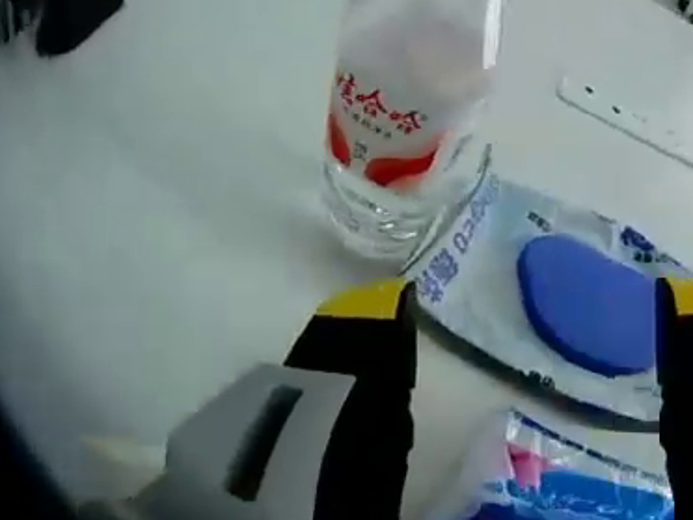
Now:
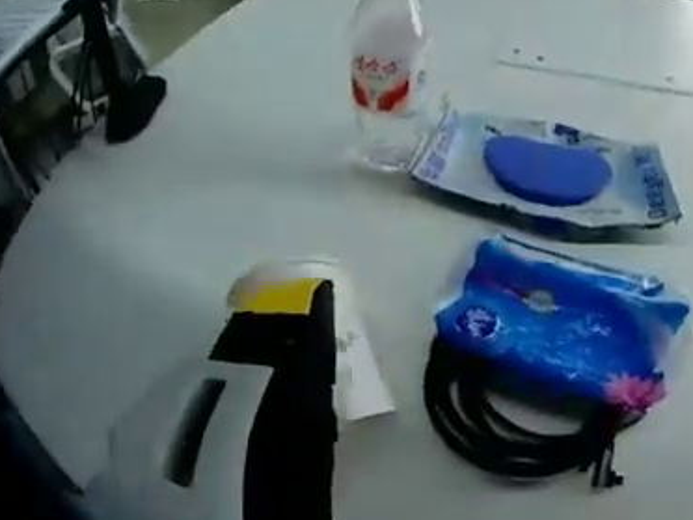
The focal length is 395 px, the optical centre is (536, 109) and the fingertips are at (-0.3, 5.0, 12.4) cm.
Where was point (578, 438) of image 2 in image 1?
out of view
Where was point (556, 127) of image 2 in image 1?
[624, 232]
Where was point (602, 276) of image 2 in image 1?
[644, 495]
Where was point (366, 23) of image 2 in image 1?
[383, 2]
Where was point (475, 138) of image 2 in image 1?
[512, 230]
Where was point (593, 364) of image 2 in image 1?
out of view
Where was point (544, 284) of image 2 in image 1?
out of view
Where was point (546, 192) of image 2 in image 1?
[596, 356]
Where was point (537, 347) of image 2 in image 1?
out of view
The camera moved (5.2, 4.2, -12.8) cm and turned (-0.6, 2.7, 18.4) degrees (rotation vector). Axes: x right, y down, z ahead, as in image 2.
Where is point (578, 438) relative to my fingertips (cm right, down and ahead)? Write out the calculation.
Match in image 1: out of view, so can't triangulate
Estimated depth ≈ 14.9 cm
Right of the camera ≈ 2.1 cm
Down from the camera ≈ 17.0 cm
From the fingertips = (right, down, depth) - fingertips = (2.1, 17.0, 14.9) - (-0.3, 5.0, 12.4) = (2.4, 12.0, 2.5) cm
Between the fingers? no
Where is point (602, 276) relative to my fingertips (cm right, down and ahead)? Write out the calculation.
Match in image 1: (644, 495)
Lens distortion: too large to triangulate
Estimated depth ≈ 23.0 cm
Right of the camera ≈ 4.1 cm
Down from the camera ≈ 10.6 cm
From the fingertips = (right, down, depth) - fingertips = (4.1, 10.6, 23.0) - (-0.3, 5.0, 12.4) = (4.4, 5.6, 10.6) cm
Between the fingers? no
